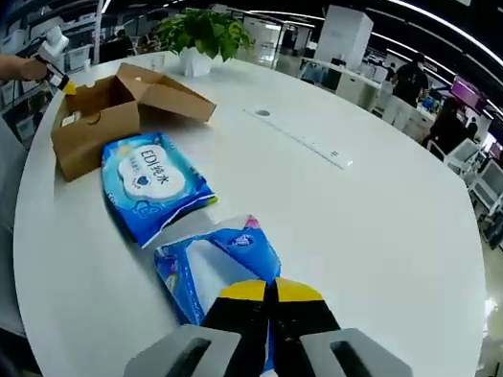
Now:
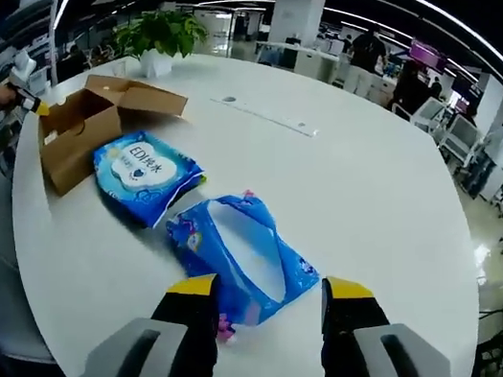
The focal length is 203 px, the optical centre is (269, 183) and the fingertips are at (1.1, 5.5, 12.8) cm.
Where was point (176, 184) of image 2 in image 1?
[179, 203]
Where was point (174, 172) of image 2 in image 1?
[181, 187]
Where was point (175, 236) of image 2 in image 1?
[159, 269]
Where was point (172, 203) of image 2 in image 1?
[169, 224]
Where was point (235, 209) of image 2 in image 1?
[222, 251]
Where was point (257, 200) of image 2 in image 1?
[259, 233]
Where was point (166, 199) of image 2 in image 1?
[164, 217]
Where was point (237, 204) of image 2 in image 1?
[225, 245]
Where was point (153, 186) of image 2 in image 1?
[155, 199]
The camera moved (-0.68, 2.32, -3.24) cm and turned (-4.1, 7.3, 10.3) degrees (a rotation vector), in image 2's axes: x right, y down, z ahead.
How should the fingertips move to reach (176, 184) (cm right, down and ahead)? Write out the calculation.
Match in image 1: (179, 203)
Lens distortion: small
Without the rotation = (179, 203) rotated by (4.1, -7.3, -10.3) degrees = (151, 208)
Shift in x = 151 - 176 = -25 px
Pixels from centre = 151 - 269 = -118 px
Depth = (focal length * move right - pixels from centre * move ahead) / shift = (203 * (-0.68) - (-118) * (-3.24)) / (-25) = (-138.04 - 382.32) / (-25) = -520.36 / (-25) = 20.8 cm
Right of the camera ~ -10.2 cm
Down from the camera ~ 0.1 cm
Offset = (right, down, depth) - fingertips = (-10.2, 0.1, 20.8) - (1.1, 5.5, 12.8) = (-11.3, -5.4, 8.0) cm
Between the fingers? no
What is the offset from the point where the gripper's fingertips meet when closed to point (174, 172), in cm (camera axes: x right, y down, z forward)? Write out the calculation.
Match in image 1: (181, 187)
Lens distortion: small
Without the rotation = (181, 187) rotated by (4.1, -7.3, -10.3) degrees = (150, 191)
Shift in x = 150 - 174 = -24 px
Pixels from centre = 150 - 269 = -119 px
Depth = (focal length * move right - pixels from centre * move ahead) / shift = (203 * (-0.68) - (-119) * (-3.24)) / (-24) = (-138.04 - 385.56) / (-24) = -523.6 / (-24) = 21.8 cm
Right of the camera ~ -11.0 cm
Down from the camera ~ -1.3 cm
Offset = (right, down, depth) - fingertips = (-11.0, -1.3, 21.8) - (1.1, 5.5, 12.8) = (-12.1, -6.8, 9.0) cm
Between the fingers? no
